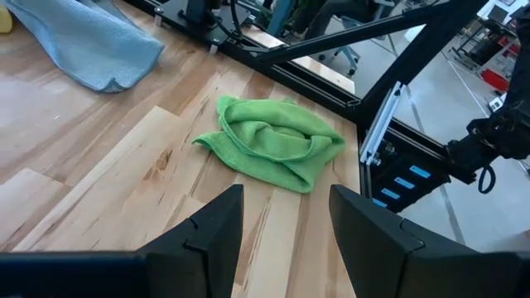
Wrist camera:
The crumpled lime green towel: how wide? The true width of the crumpled lime green towel is 6.6 in.
